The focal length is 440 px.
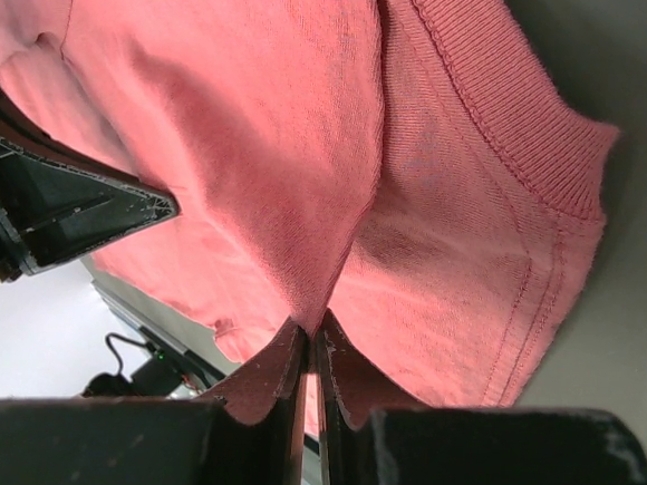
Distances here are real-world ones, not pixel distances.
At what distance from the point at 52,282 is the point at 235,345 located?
64.0cm

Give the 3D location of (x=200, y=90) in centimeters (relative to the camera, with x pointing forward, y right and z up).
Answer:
(16.9, -4.7, 5.8)

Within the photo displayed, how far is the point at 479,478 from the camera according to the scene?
1.18 inches

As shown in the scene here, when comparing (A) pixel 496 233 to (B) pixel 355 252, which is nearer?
(A) pixel 496 233

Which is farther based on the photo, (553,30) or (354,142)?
(354,142)

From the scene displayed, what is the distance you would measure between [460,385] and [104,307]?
0.88 meters

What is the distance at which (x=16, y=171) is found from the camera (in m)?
0.22

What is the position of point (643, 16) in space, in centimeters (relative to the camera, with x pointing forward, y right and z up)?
(7.6, 5.5, 3.9)

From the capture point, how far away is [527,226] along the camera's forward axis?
106 mm

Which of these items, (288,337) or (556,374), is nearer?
(288,337)

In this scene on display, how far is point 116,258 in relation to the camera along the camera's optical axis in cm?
51.0

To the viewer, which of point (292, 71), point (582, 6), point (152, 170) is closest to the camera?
point (582, 6)

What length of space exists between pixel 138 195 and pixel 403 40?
0.610ft

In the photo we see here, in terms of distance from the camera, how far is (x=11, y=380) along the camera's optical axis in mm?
800

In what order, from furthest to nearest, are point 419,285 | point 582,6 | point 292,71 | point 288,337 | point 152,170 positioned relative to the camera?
point 152,170 > point 419,285 > point 292,71 > point 288,337 > point 582,6

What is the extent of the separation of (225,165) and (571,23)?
0.12m

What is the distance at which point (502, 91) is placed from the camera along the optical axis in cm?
9.3

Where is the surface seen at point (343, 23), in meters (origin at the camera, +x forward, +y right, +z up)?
(0.109, 0.005, 0.054)

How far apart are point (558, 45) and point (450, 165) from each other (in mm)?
36

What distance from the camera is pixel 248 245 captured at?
0.505 feet

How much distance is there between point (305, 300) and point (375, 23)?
0.258 feet

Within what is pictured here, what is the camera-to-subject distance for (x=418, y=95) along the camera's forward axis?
11.0 centimetres

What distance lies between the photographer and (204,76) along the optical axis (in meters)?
0.16
